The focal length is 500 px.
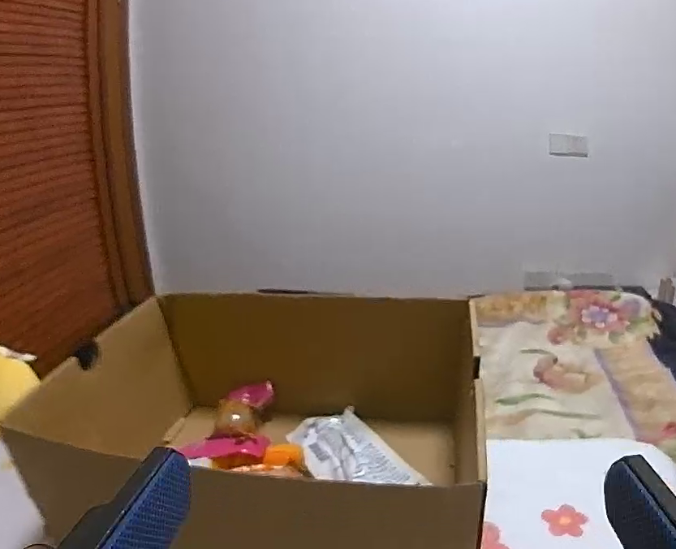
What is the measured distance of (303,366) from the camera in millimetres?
456

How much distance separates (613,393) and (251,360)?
2.564ft

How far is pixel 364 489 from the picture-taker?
8.12 inches

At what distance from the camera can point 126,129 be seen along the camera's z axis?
82.30 inches

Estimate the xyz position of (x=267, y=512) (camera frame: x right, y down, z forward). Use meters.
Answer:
(-0.037, 0.115, 0.224)

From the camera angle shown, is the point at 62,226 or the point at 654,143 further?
the point at 654,143

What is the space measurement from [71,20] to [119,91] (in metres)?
1.055

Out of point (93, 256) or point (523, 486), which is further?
point (93, 256)

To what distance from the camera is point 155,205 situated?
2299mm

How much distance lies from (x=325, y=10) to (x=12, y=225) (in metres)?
1.512

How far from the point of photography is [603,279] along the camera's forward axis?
2.007 m

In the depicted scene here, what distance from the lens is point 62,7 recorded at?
96.7cm

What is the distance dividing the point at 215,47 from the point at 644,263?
214.0 cm

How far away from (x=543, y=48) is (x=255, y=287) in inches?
65.32

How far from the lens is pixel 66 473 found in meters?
0.253

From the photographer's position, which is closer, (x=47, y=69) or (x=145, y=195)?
(x=47, y=69)

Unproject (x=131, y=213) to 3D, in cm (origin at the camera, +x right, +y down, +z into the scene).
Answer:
(-95.4, -29.0, 216.0)

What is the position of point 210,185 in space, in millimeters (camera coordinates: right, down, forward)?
(-587, -408, 2218)

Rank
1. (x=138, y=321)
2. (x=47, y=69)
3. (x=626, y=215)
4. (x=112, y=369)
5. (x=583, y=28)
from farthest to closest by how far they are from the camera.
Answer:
(x=626, y=215) → (x=583, y=28) → (x=47, y=69) → (x=138, y=321) → (x=112, y=369)

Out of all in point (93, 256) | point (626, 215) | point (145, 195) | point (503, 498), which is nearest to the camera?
point (503, 498)

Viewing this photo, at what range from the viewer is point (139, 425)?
40.7 centimetres

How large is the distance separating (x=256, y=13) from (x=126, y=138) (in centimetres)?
79.9

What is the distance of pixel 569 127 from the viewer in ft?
6.018
